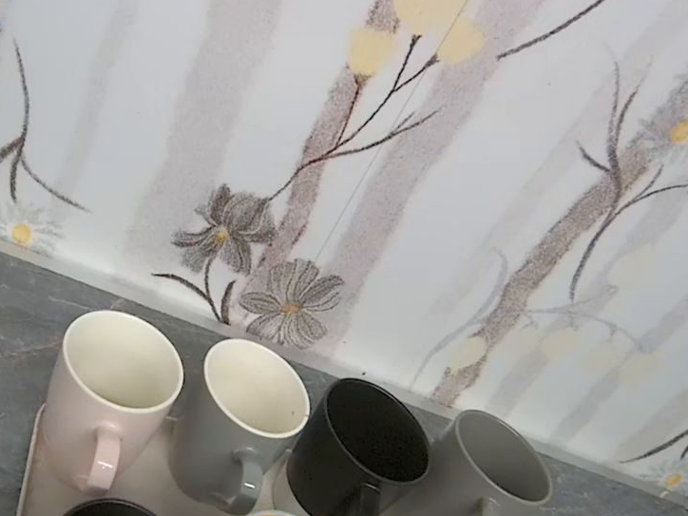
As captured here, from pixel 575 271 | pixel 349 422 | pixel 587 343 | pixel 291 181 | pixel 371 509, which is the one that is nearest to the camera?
pixel 371 509

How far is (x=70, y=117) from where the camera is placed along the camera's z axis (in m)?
0.531

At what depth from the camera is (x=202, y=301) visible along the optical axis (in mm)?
648

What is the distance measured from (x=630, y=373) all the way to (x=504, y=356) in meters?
0.141

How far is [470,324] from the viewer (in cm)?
72.2

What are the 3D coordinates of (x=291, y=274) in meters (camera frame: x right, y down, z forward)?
(-0.057, 0.016, 0.651)

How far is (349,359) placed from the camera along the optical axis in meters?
0.717

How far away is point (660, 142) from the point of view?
0.657 meters

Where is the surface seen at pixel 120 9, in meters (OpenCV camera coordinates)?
(-0.180, -0.186, 0.500)

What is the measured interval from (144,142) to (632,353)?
1.816 ft

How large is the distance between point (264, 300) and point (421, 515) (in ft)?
0.857

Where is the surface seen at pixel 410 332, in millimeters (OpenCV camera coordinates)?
(61, 76, 712)

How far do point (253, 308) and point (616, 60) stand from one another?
362 mm

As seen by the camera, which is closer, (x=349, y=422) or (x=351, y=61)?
(x=349, y=422)

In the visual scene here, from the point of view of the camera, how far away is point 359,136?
59.7cm

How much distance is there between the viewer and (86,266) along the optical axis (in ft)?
1.970

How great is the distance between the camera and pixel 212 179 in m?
0.588

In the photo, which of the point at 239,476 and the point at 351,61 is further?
the point at 351,61

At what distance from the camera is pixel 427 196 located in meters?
0.638

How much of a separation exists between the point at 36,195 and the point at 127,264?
0.359 feet

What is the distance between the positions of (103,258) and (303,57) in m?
0.256

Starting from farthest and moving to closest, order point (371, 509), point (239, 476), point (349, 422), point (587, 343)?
1. point (587, 343)
2. point (349, 422)
3. point (371, 509)
4. point (239, 476)

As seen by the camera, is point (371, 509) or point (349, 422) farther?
point (349, 422)
